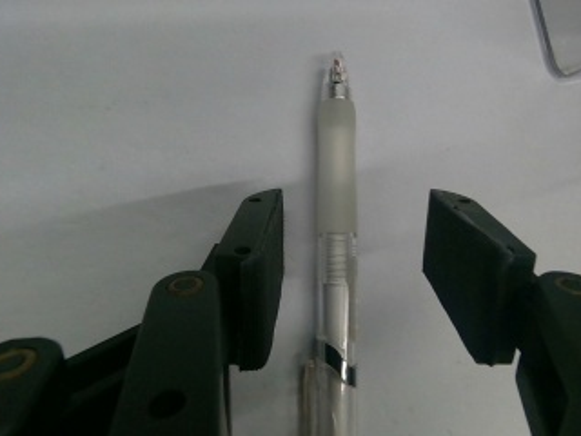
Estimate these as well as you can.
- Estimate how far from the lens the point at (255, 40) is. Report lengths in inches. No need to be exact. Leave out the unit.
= 5
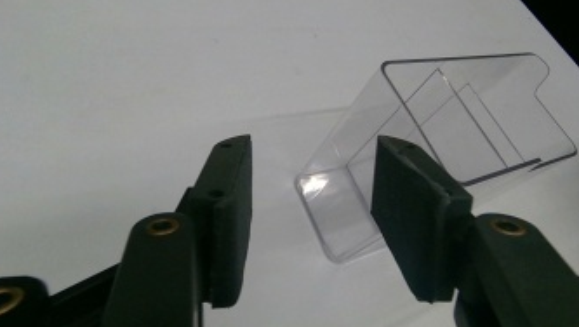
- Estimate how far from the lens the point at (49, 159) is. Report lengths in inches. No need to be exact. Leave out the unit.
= 8
